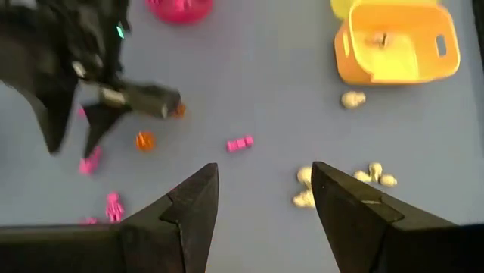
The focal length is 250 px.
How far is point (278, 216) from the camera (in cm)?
31.2
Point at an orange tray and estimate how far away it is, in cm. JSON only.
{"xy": [397, 42], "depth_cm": 38.5}
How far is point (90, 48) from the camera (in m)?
0.19
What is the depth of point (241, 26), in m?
0.35
